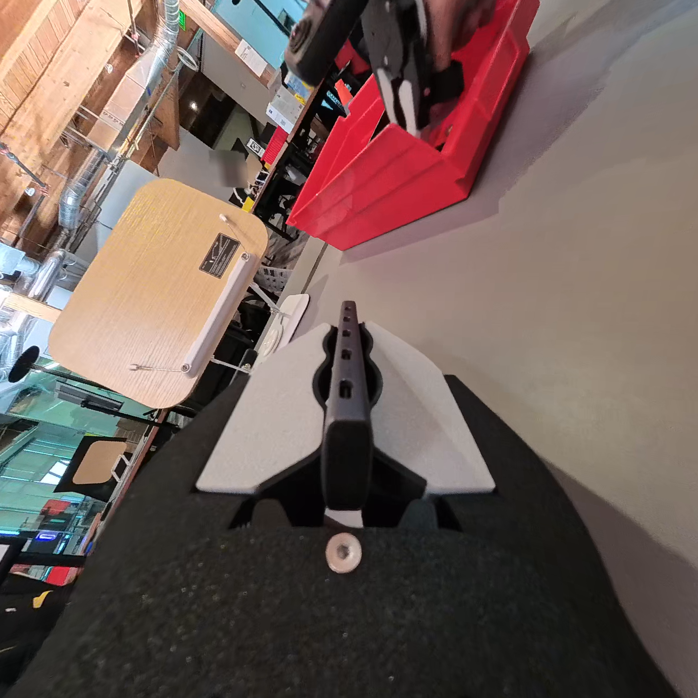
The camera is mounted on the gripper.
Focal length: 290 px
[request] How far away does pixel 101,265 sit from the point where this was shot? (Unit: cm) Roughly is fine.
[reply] 46 cm
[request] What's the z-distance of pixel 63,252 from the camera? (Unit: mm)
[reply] 4125 mm
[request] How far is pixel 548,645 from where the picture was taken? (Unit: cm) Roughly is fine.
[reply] 4 cm
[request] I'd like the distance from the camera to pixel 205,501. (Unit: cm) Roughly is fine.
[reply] 6 cm
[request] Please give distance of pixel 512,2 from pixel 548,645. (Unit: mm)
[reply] 465 mm
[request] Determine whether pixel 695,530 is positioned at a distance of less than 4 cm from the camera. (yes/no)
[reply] no
